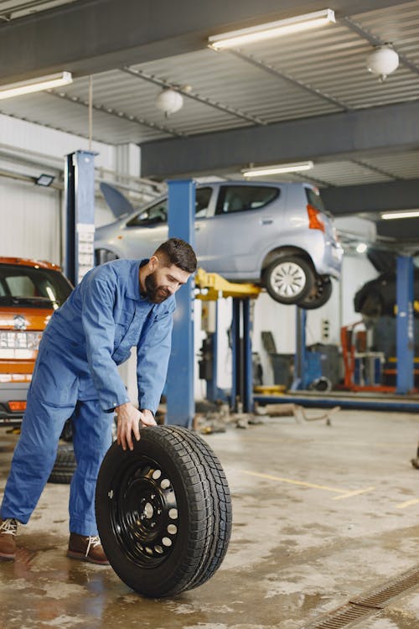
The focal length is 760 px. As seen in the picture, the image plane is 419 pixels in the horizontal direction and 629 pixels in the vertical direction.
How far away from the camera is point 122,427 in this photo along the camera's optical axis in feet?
10.3

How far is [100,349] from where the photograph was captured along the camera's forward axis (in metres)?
3.17

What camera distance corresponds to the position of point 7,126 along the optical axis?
11.1m

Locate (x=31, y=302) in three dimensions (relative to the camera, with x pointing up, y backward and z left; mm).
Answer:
(95, -5918, 1391)

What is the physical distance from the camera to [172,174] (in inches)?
484

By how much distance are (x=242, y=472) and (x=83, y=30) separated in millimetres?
4119

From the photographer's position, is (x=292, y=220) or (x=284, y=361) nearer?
(x=292, y=220)

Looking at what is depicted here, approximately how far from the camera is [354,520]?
456 centimetres

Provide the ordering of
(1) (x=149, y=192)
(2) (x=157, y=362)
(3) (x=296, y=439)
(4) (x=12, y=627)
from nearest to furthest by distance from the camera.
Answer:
(4) (x=12, y=627)
(2) (x=157, y=362)
(3) (x=296, y=439)
(1) (x=149, y=192)

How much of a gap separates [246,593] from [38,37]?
5.75 m

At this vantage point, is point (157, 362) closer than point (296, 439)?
Yes

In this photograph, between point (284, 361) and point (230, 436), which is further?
point (284, 361)

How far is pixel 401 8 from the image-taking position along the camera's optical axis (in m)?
7.54

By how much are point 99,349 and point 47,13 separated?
5.00 meters

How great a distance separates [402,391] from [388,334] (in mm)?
3166

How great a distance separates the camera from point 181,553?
2943mm

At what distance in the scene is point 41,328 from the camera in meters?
5.72

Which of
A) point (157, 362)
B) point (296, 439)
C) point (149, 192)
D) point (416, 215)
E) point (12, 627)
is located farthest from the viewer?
point (416, 215)

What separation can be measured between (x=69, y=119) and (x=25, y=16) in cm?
427

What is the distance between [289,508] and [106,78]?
675 centimetres

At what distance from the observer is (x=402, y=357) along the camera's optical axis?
14211 millimetres

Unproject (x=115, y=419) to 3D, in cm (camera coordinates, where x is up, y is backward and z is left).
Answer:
(-103, -744, 93)

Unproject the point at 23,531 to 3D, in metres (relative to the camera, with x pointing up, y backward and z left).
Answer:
(-1.19, -4.17, 1.03)
